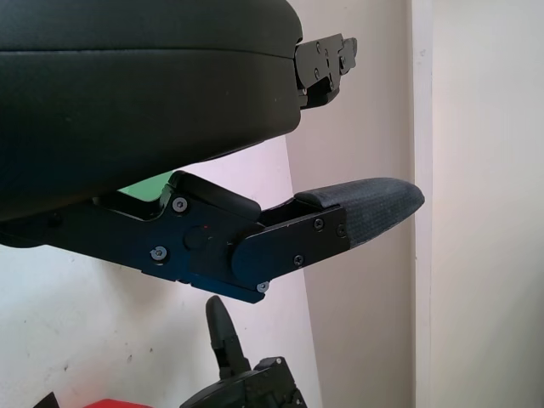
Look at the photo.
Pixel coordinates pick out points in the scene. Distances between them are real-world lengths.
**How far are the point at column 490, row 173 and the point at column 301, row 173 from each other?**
about 31.6 cm

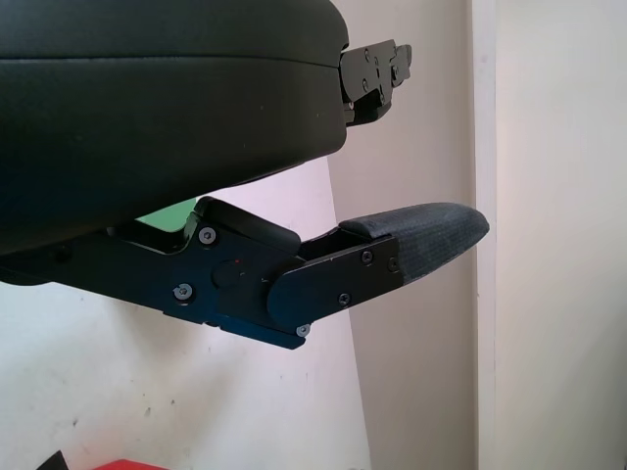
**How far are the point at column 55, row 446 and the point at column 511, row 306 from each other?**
about 62.5 cm

